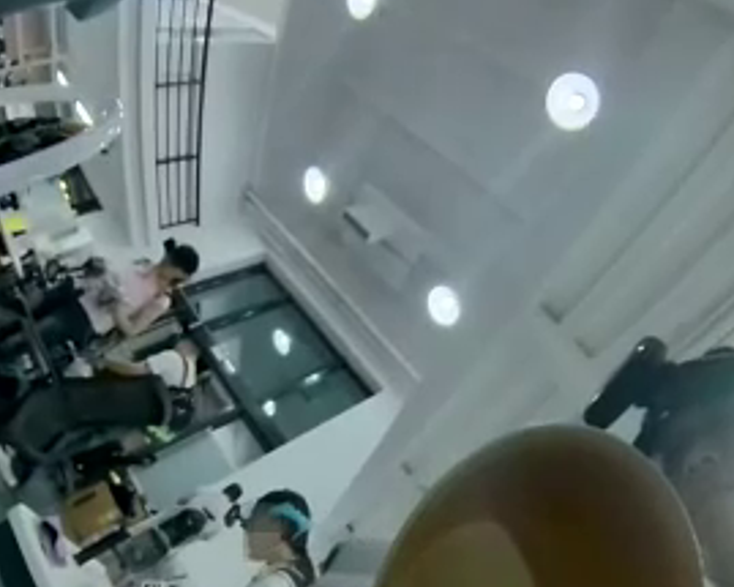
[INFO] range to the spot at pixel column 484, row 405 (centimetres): 242.9
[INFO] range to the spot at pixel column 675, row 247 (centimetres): 157.0
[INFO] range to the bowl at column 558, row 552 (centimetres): 11.7
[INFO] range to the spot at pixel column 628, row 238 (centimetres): 169.5
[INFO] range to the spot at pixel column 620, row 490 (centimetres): 11.4
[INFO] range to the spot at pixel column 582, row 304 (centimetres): 190.4
